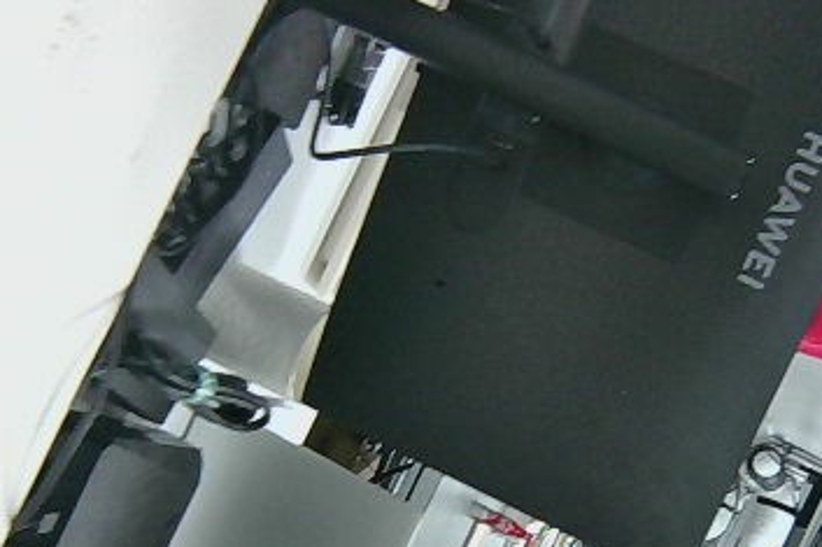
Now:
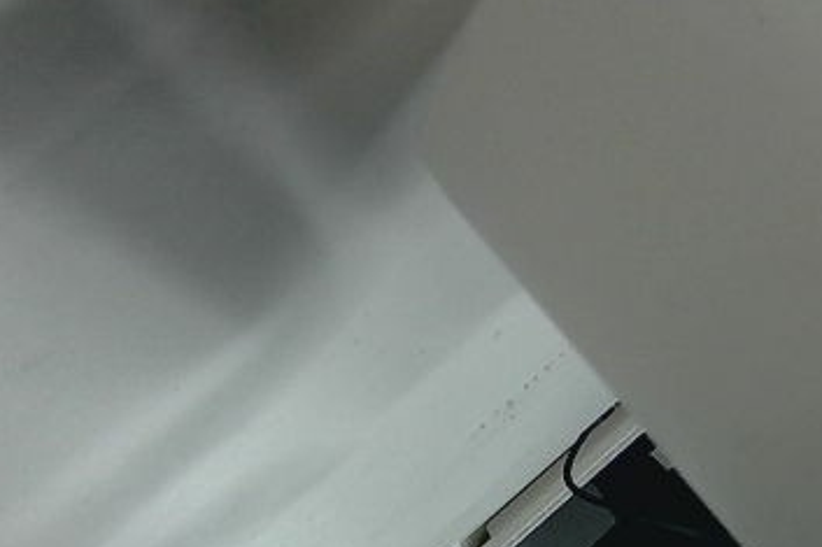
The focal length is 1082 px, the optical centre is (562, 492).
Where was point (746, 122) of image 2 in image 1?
out of view
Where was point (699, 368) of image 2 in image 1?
out of view
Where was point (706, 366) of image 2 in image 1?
out of view
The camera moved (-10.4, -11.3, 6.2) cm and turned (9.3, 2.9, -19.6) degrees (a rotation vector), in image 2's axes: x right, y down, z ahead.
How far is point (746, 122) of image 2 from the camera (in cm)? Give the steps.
Same point in image 1: out of view, so can't triangulate
Estimated depth ≈ 11.8 cm
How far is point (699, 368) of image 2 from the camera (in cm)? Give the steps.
Same point in image 1: out of view, so can't triangulate
Estimated depth ≈ 11.8 cm
